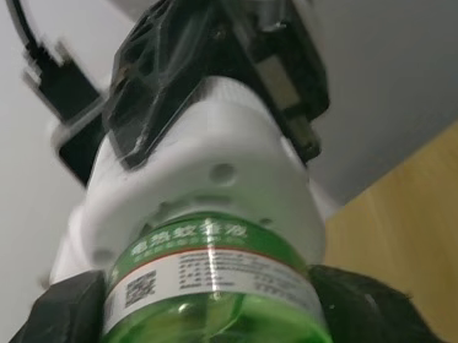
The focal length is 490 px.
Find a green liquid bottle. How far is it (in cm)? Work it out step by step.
Position in the image: (183, 312)
Edges: (104, 335), (328, 335)
Apparent span = 328 - 104 = 224 px
Physical span ≈ 3.5 cm
Depth = focal length · physical span / apparent span = 490 · 3.5 / 224 = 7.7 cm
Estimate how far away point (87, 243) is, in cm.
10.7
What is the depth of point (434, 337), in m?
0.069
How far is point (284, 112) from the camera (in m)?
0.155
